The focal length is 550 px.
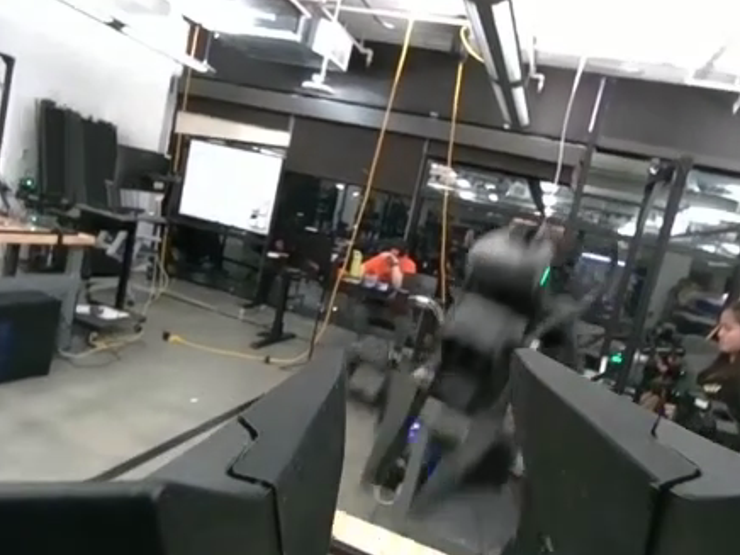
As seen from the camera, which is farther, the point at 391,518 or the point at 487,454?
the point at 391,518

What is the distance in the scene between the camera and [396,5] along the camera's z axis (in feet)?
13.937

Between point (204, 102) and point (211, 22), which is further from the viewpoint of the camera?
point (204, 102)

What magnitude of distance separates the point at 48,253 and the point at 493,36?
114.10 inches

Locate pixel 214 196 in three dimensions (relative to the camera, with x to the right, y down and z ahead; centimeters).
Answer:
(-153.0, -80.3, 544.9)

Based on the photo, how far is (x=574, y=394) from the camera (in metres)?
0.083

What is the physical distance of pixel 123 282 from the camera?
447.5 centimetres

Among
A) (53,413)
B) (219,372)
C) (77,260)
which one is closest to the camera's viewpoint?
(53,413)

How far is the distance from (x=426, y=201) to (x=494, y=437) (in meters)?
4.707

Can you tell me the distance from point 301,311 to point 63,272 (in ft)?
7.327

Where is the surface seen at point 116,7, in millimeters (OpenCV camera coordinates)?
(-1828, -1945, 3963)

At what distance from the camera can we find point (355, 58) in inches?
200.49

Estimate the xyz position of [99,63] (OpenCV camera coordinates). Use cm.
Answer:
(-220.7, -174.5, 449.2)

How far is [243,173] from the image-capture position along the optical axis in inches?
211.06

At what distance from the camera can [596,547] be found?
0.072 metres

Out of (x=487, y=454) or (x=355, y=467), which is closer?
(x=487, y=454)

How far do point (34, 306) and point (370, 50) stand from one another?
3.554 m

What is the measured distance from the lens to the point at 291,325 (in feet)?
16.970

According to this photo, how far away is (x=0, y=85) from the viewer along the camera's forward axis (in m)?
3.503

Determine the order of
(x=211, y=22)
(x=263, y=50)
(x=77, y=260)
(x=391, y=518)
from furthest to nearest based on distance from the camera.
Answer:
(x=263, y=50) → (x=211, y=22) → (x=77, y=260) → (x=391, y=518)

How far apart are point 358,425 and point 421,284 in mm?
1355

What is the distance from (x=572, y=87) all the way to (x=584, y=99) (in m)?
0.145

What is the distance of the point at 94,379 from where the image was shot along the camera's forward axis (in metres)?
3.293
